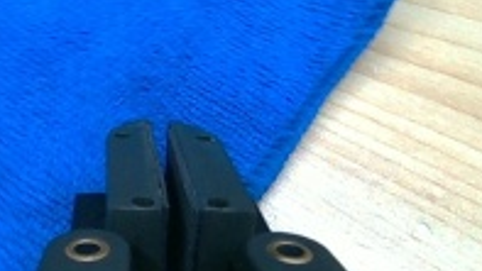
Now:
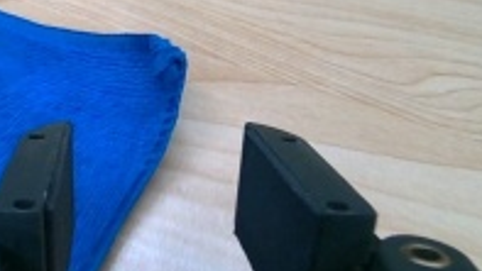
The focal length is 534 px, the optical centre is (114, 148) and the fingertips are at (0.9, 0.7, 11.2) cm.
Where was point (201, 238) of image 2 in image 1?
[402, 123]
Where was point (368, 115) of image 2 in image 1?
out of view
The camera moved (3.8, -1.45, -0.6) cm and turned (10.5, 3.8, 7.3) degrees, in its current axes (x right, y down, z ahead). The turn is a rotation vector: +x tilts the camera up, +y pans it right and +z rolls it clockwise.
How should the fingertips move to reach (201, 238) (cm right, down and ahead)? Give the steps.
In image 1: (402, 123)
Lens distortion: small
Without the rotation = (402, 123) rotated by (-10.5, -3.8, -7.3) degrees = (359, 187)
Disparity in x = 359 - 201 = 158 px
Pixels from centre = 359 - 114 = 245 px
Depth = (focal length * move right - pixels from centre * move ahead) / disparity = (534 * 3.8 - 245 * (-0.6)) / 158 = (2029.2 - (-147)) / 158 = 2176.2 / 158 = 13.8 cm
Right of the camera = (x - centre x) * depth / focal length = (201 - 114) * 13.8 / 534 = 2.2 cm
Down from the camera = (y - centre y) * depth / focal length = (238 - 148) * 13.8 / 534 = 2.3 cm
From the fingertips = (right, down, depth) - fingertips = (2.2, 2.3, 13.8) - (0.9, 0.7, 11.2) = (1.3, 1.6, 2.6) cm
Is that point where the fingertips would close? no
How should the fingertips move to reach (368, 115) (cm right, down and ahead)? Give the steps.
In image 1: out of view, so can't triangulate
Depth: about 16.0 cm
Right of the camera = (x - centre x) * depth / focal length = (368 - 114) * 16.0 / 534 = 7.6 cm
Down from the camera = (y - centre y) * depth / focal length = (115 - 148) * 16.0 / 534 = -1.0 cm
From the fingertips = (right, down, depth) - fingertips = (7.6, -1.0, 16.0) - (0.9, 0.7, 11.2) = (6.7, -1.7, 4.8) cm
Is that point where the fingertips would close? no
